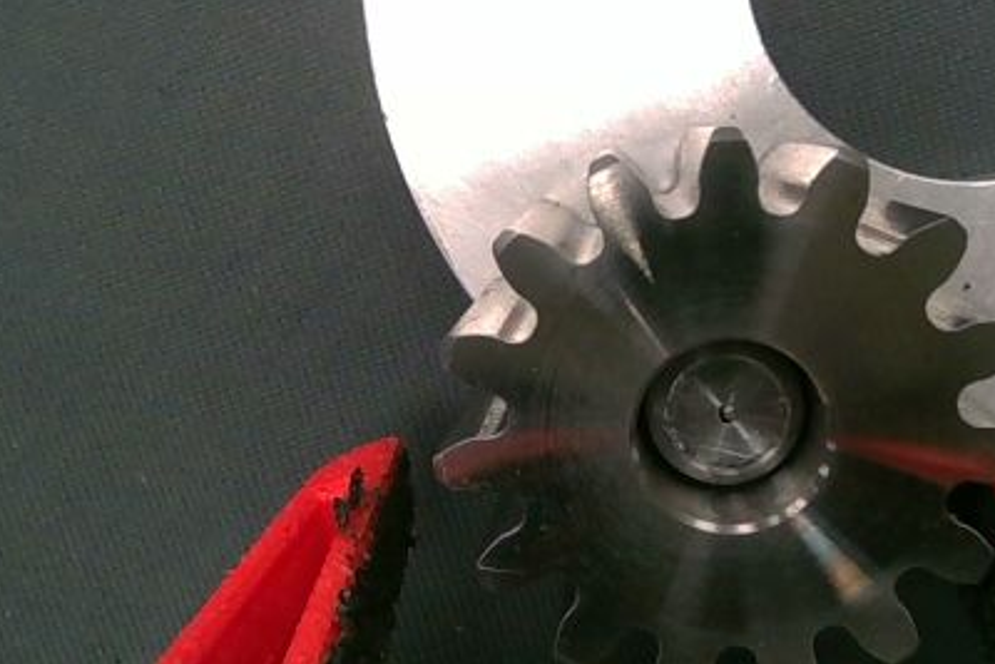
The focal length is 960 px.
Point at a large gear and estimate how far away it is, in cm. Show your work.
Pixel: (737, 411)
Endpoints: (647, 630), (839, 150)
Apparent size = √((839 - 647)² + (630 - 150)²) = 517 px
Physical size ≈ 4.4 cm
Distance = focal length · physical size / apparent size = 960 · 4.4 / 517 = 8.2 cm
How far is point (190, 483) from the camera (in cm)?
12.1
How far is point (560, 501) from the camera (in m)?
0.079
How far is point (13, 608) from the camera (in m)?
0.123
